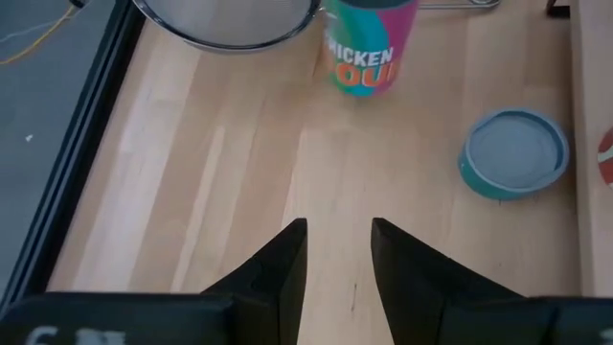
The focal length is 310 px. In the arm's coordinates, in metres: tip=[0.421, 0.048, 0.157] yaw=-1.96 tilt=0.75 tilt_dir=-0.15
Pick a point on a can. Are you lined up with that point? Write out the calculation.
Can: pixel (369, 24)
Spot straight below the gripper: (364, 268)
Error right in the picture ≈ 0.019 m
Error up in the picture ≈ 0.134 m
Picture right, in the arm's axes = (cos(yaw), sin(yaw)) = (cos(-1.96), sin(-1.96)) = (-0.379, -0.925)
Picture up, in the arm's axes = (-sin(yaw), cos(yaw)) = (0.925, -0.379)
Move = error right · picture right + error up · picture up = 0.019 · (-0.379, -0.925) + 0.134 · (0.925, -0.379) = (0.117, -0.068) m
New position = tip + move = (0.421, 0.048) + (0.117, -0.068) = (0.538, -0.020) m
Length of the move = √(0.117² + (-0.068)²) = 0.135 m
Lined up (within 0.02 m)? 0.135 ≥ 0.02, so no
